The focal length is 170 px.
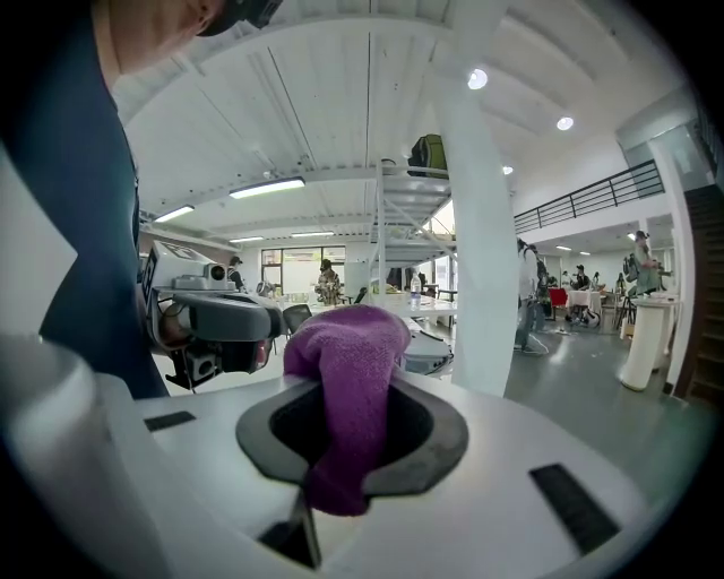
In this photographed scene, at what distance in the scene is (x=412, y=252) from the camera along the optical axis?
1387 millimetres

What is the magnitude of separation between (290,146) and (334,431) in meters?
2.511

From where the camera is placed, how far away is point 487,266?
0.699 m

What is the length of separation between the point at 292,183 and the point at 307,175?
380 millimetres

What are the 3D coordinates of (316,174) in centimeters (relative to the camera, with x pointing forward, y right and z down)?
(217.7, -64.8, -160.1)

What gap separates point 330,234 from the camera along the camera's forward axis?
4514 mm

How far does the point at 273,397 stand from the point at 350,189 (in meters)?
3.320

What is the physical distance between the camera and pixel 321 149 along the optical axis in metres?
1.786

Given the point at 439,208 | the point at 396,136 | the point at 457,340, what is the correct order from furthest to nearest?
the point at 396,136, the point at 439,208, the point at 457,340

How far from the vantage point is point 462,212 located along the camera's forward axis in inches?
31.43

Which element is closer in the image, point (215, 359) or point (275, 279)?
point (215, 359)

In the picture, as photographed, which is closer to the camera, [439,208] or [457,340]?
[457,340]

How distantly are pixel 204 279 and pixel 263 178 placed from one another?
2979mm

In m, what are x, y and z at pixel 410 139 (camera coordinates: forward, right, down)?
(1.626, 0.582, -1.734)

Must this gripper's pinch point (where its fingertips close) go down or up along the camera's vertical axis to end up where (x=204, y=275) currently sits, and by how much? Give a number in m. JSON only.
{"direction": "up", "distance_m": 0.064}

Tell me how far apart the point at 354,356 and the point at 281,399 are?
38mm

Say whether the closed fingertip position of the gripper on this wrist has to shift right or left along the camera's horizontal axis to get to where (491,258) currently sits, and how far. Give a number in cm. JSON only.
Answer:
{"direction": "right", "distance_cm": 62.7}

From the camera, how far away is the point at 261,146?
1.549m

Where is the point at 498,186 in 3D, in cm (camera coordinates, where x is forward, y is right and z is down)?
(66.7, 70.8, -51.4)

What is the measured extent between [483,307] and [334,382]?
0.878 meters

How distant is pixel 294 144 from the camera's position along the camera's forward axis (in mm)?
1622

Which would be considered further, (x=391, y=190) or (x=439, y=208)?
(x=439, y=208)

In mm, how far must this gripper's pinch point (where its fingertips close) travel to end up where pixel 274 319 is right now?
65

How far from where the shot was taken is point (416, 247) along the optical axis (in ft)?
3.883

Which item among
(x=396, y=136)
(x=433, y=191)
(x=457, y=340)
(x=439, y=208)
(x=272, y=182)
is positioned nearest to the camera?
(x=457, y=340)

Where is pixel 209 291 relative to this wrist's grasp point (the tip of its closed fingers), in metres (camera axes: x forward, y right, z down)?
(0.043, -0.157, -0.047)

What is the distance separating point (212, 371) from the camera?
14.2cm
